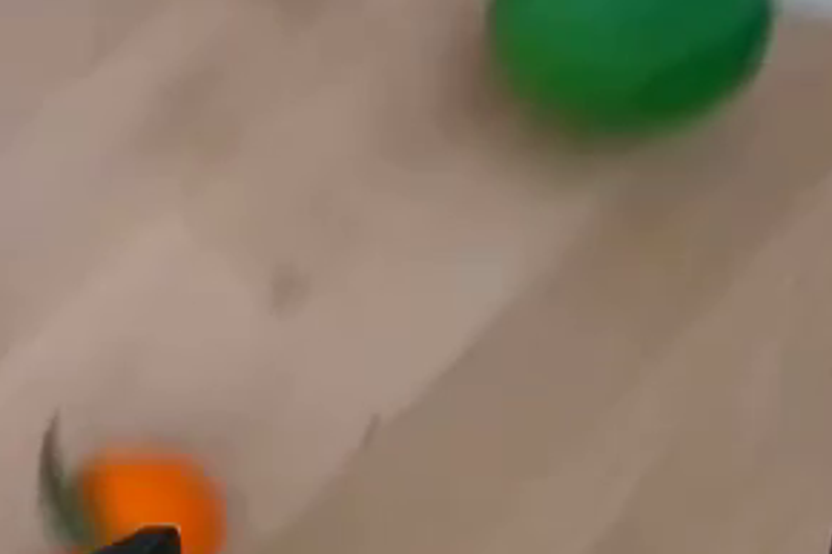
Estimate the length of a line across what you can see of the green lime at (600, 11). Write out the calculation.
Physical size ≈ 8.1 cm
Endpoints: (489, 11), (773, 11)
Apparent size = 773 - 489 = 284 px
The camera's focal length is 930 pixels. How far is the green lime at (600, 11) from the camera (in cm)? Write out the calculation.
Depth = focal length * physical size / apparent size = 930 * 8.1 / 284 = 26.5 cm
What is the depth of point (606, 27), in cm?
25.1
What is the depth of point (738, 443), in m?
0.31
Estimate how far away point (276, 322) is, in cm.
28.6
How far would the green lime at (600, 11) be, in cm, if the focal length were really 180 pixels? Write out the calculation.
Depth = focal length * physical size / apparent size = 180 * 8.1 / 284 = 5.1 cm
